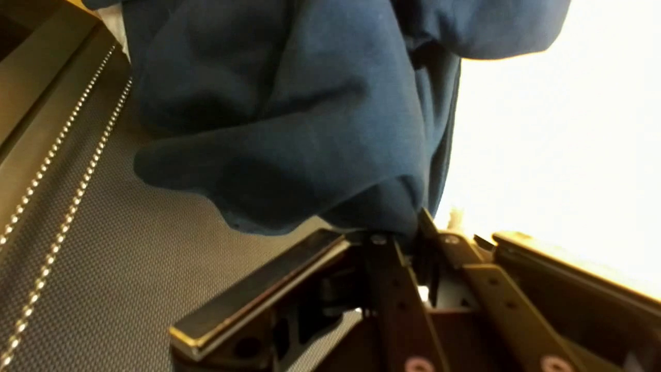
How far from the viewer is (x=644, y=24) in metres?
0.358

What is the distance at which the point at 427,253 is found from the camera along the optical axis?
5.06 inches

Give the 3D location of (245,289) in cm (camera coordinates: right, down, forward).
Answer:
(-2.3, 2.7, 9.9)

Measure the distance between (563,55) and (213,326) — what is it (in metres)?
0.402

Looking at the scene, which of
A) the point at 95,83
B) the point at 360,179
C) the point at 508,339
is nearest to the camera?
the point at 508,339

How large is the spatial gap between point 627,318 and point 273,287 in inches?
3.50

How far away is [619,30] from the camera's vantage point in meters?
0.357

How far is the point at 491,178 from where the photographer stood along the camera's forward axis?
0.453 m

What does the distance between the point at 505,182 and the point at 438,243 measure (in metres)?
0.385

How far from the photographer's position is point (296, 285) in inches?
4.06

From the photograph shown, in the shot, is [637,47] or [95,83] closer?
[95,83]

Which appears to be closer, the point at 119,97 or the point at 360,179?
the point at 360,179

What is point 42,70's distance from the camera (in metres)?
0.270

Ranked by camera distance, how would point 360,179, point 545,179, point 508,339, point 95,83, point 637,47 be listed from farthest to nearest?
point 545,179
point 637,47
point 95,83
point 360,179
point 508,339

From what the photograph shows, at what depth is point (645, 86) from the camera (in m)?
0.408

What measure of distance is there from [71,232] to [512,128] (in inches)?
16.20

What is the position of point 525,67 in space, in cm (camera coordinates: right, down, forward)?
(18.5, -11.4, 36.1)

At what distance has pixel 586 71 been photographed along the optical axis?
0.380 m

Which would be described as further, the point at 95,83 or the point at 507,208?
the point at 507,208

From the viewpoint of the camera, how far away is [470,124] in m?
0.393

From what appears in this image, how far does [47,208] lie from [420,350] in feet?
0.887

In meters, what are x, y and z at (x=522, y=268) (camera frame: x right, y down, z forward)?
(0.058, 0.025, 0.115)

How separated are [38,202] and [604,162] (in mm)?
581
